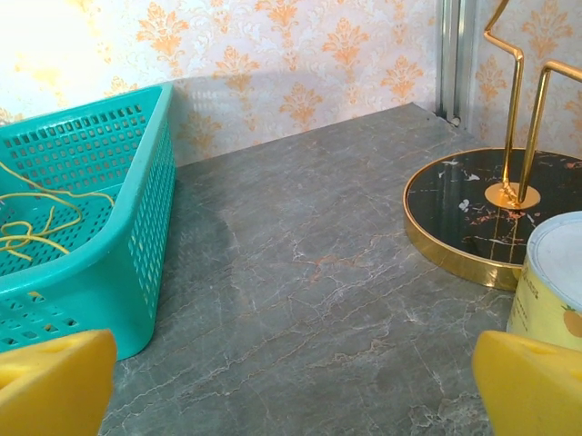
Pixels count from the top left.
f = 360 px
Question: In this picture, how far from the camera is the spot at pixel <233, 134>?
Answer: 0.485 m

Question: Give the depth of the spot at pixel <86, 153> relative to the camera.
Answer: 0.437 m

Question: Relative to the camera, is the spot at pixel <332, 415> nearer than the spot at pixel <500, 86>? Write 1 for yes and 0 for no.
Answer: 1

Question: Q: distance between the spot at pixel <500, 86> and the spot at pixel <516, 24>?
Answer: 0.069 m

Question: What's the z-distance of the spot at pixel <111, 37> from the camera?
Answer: 0.404 m

